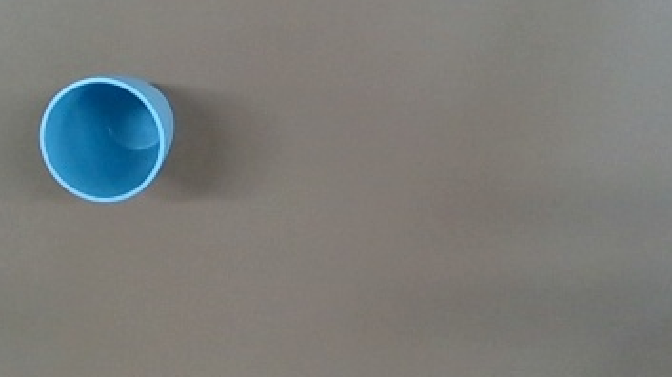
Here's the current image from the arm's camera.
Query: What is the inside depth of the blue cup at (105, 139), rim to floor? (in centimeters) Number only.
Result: 9.9
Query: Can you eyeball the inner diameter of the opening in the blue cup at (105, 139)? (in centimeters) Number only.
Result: 7.3
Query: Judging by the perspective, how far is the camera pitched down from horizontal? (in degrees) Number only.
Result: 77
